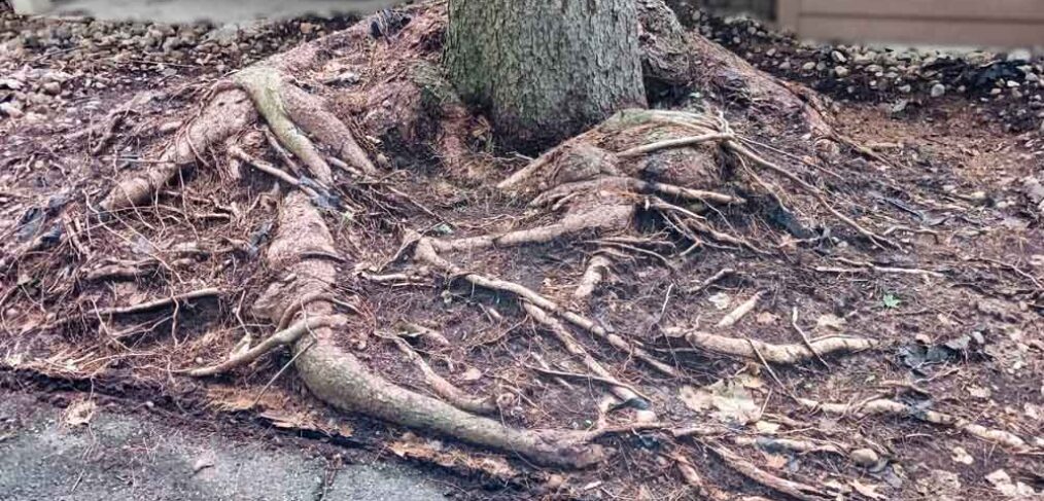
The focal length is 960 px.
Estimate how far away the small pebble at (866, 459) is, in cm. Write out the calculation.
Edge pixels: (848, 457), (880, 457)
True size ≈ 8.4 cm
Size in the image = 880 − 848 = 32 px
Depth = focal length × true size ÷ size in the image = 960 × 8.4 ÷ 32 = 252.0 cm
